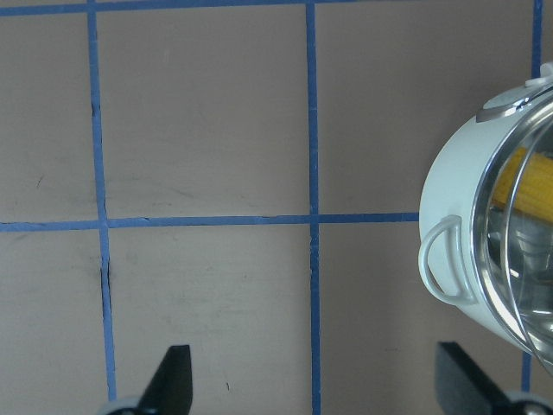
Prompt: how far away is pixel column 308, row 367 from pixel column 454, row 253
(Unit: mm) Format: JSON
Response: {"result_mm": 227}

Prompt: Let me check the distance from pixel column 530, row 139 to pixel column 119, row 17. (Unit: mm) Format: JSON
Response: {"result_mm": 420}

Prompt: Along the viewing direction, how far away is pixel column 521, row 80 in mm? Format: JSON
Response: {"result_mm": 429}

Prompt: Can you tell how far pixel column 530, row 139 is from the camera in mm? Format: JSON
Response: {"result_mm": 312}

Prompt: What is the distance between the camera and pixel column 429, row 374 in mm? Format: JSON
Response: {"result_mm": 457}

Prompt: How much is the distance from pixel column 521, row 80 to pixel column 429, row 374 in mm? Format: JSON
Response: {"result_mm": 341}

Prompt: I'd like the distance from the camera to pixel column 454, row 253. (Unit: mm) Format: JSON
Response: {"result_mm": 328}

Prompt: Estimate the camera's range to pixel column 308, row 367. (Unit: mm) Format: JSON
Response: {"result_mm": 460}

